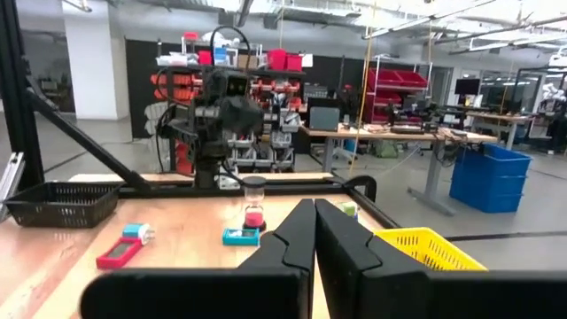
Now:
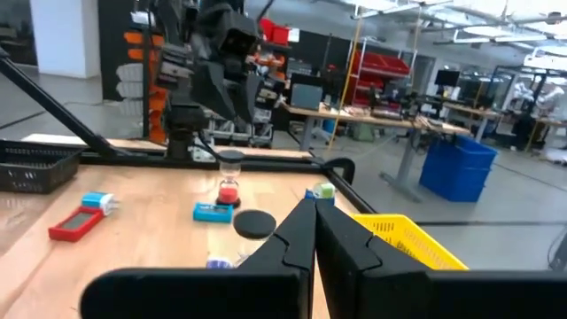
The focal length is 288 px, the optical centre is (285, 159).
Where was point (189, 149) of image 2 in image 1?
[215, 178]
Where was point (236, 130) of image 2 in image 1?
[258, 157]
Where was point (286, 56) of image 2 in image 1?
[301, 81]
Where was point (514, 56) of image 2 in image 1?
[537, 57]
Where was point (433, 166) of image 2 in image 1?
[463, 177]
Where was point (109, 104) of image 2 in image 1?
[139, 141]
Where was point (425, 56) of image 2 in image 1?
[442, 66]
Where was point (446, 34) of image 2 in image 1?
[461, 43]
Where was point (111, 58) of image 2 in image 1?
[139, 100]
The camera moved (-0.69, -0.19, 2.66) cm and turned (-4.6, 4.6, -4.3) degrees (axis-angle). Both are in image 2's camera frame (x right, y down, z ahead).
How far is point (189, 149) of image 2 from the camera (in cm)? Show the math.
Same point in image 1: (215, 178)
Lens distortion: small
Corrected for the turn = (215, 178) rotated by (4.6, -4.6, 4.3) degrees = (190, 149)
Disparity in x = 190 - 189 = 1 px, too small to triangulate
Estimated depth ≈ 66.3 cm
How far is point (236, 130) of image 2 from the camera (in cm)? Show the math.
Same point in image 1: (258, 157)
Lens distortion: small
Corrected for the turn = (258, 157) rotated by (4.6, -4.6, 4.3) degrees = (235, 131)
Disparity in x = 235 - 236 = -1 px, too small to triangulate
Estimated depth ≈ 220.5 cm
